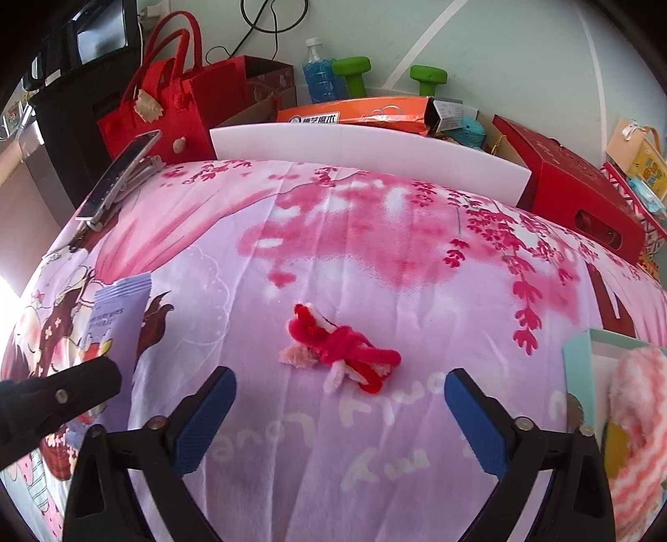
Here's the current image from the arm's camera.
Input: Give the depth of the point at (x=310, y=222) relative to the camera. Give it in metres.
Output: 0.187m
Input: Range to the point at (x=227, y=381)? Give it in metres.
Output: 0.098m
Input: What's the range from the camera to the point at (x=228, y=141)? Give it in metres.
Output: 0.269m
